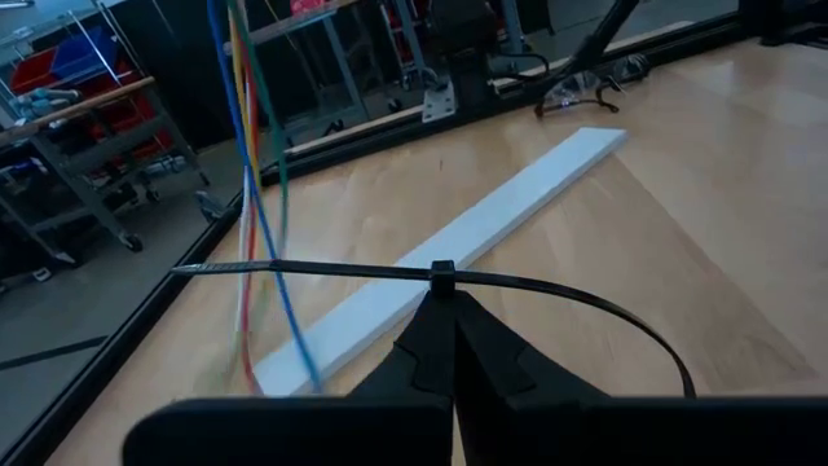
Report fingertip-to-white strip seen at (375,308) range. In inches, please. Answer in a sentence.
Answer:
Measured from the fingertips, the white strip seen at (375,308) is 8.4 in away.
